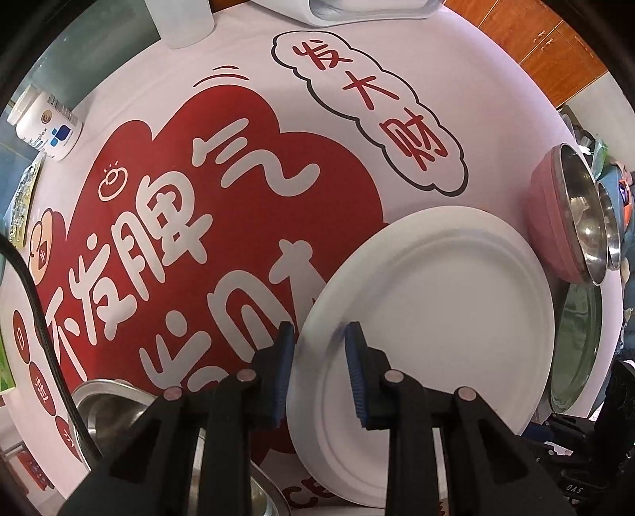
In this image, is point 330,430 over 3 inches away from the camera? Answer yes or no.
Yes.
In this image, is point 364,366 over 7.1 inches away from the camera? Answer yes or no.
No.
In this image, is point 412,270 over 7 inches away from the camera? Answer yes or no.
No.
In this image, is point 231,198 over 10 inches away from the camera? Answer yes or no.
No.
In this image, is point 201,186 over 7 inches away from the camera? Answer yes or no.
No.
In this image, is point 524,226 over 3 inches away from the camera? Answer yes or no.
Yes.
